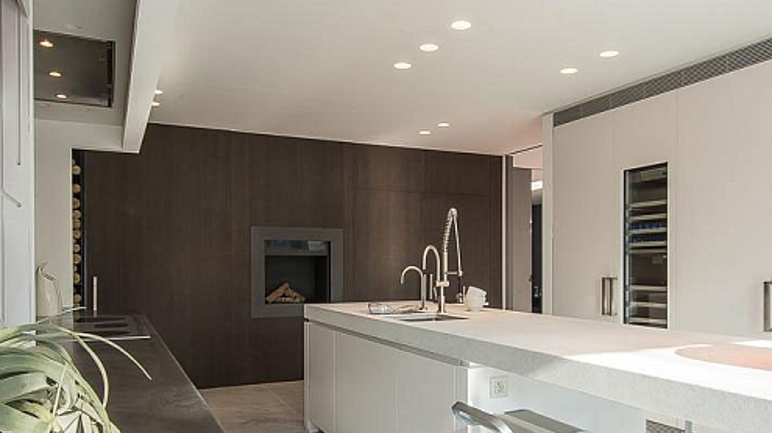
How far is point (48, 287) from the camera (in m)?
3.195
